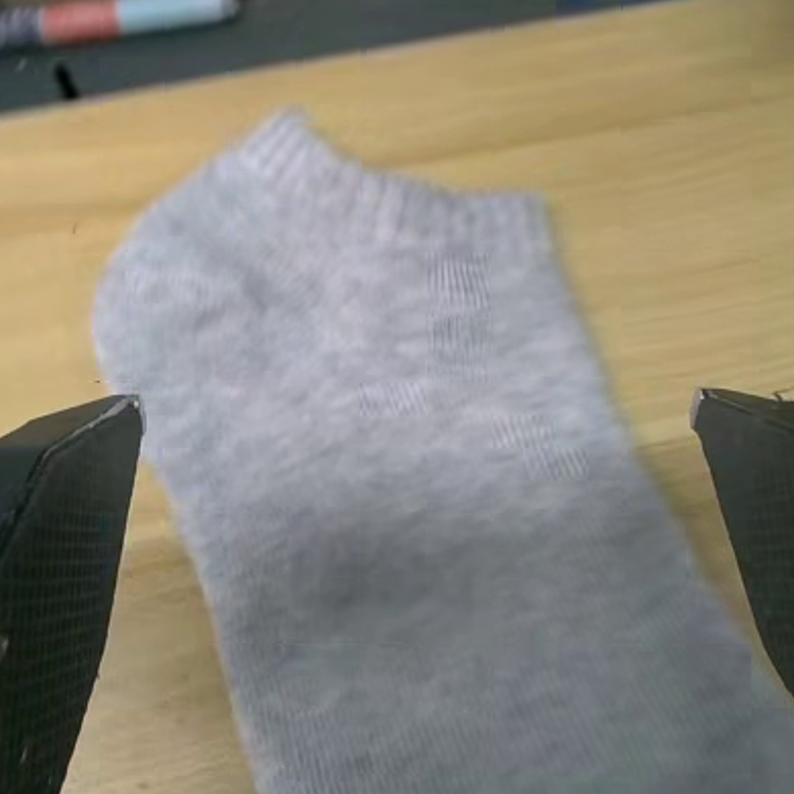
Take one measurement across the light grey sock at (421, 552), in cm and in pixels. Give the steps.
Physical size ≈ 8.2 cm
Edges: (223, 654), (633, 445)
Size in pixels = √((633 − 223)² + (654 − 445)²) = 460 px
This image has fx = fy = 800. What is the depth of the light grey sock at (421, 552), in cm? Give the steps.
Distance from the camera = focal length × physical size / size in pixels = 800 × 8.2 / 460 = 14.3 cm
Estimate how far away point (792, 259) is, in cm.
16.0
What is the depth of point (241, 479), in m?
0.149
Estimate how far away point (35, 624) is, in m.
0.069
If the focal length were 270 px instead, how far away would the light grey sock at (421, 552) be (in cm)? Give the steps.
Distance from the camera = focal length × physical size / size in pixels = 270 × 8.2 / 460 = 4.8 cm
